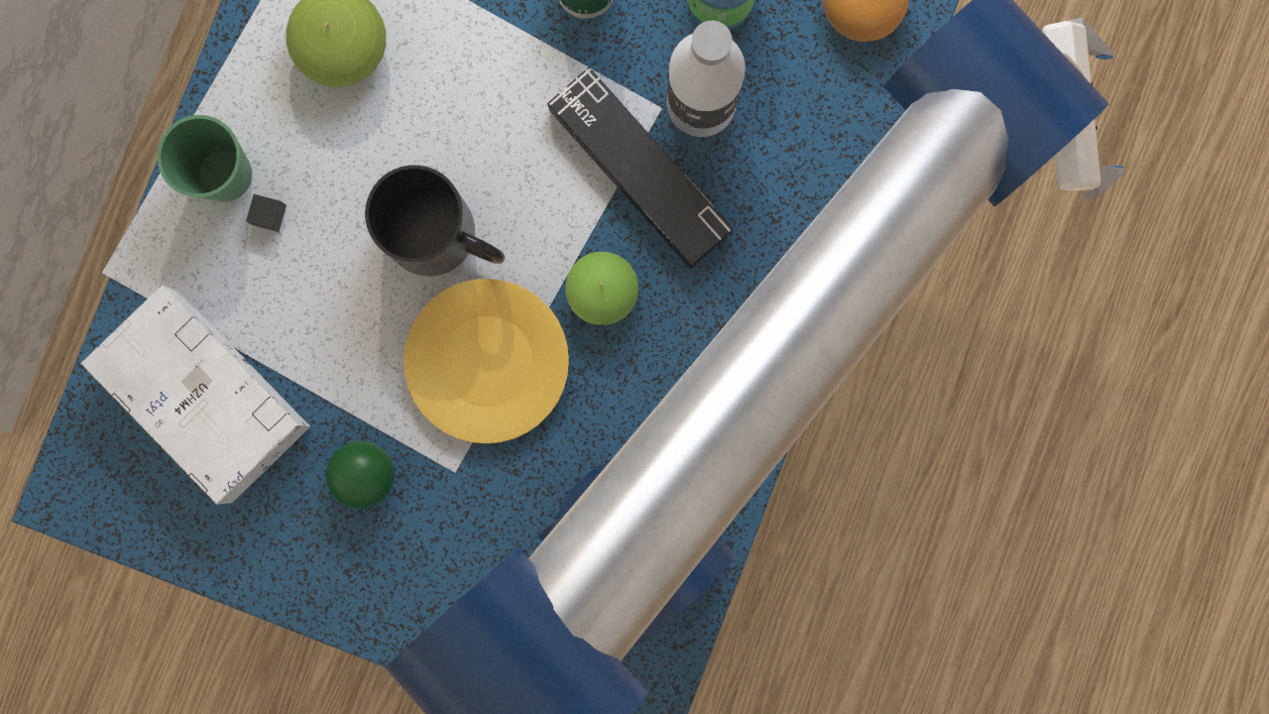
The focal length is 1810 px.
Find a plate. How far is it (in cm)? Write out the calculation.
Position in the image: (486, 361)
Endpoints: (428, 303), (543, 419)
Span in the image = √((543 − 428)² + (419 − 303)²) = 163 px
Real span ≈ 14.0 cm
Depth = focal length × real span / span in the image = 1810 × 14.0 / 163 = 155.5 cm
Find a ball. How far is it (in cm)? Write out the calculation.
Position in the image: (360, 474)
Endpoints: (326, 475), (394, 475)
Span in the image = 394 − 326 = 68 px
Real span ≈ 5.5 cm
Depth = focal length × real span / span in the image = 1810 × 5.5 / 68 = 146.4 cm
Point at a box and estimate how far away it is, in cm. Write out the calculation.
Position in the image: (639, 168)
Endpoints: (567, 86), (712, 249)
Span in the image = √((712 − 567)² + (249 − 86)²) = 218 px
Real span ≈ 18.5 cm
Depth = focal length × real span / span in the image = 1810 × 18.5 / 218 = 153.6 cm
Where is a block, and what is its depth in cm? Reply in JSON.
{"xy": [266, 212], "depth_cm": 154.2}
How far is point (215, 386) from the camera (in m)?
1.499
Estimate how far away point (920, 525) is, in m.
2.304
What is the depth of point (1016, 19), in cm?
125.6
